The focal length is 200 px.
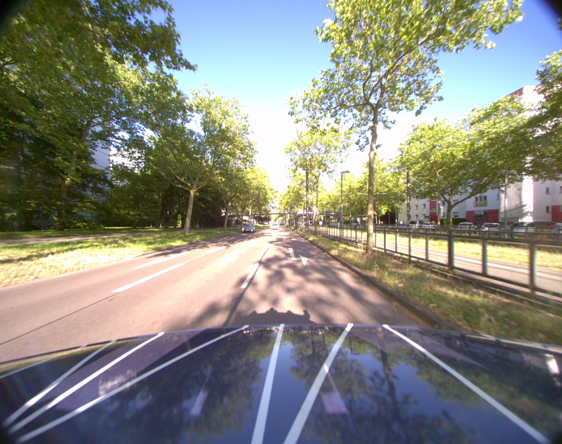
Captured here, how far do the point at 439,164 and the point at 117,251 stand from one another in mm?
26979

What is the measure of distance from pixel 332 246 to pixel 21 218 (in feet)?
76.6

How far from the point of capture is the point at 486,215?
1514 inches

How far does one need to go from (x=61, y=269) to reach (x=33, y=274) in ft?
2.20

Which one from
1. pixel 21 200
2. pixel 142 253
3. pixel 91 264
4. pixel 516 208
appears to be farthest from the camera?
pixel 516 208

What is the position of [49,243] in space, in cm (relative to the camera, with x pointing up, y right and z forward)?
(-124, -1334, 1171)

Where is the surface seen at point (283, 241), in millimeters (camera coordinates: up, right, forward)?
(-1675, 217, 17296)

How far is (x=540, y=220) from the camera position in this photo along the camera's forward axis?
29.7m

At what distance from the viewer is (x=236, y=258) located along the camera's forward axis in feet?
31.2

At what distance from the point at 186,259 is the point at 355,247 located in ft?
26.9

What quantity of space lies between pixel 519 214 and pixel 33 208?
5677cm

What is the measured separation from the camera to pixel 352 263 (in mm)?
6783

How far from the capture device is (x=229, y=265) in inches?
320

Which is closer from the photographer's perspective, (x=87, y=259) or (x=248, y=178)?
(x=87, y=259)

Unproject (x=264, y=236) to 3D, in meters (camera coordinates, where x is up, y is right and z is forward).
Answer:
(-1.74, -2.05, 24.56)

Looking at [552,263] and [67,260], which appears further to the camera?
[67,260]

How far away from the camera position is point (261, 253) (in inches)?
422

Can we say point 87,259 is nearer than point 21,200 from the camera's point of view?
Yes

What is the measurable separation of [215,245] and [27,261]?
29.6 feet

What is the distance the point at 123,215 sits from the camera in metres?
22.4

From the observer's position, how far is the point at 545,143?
12.1 meters

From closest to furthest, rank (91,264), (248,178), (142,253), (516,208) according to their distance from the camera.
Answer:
(91,264), (142,253), (248,178), (516,208)

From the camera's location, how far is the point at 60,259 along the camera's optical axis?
8286 millimetres
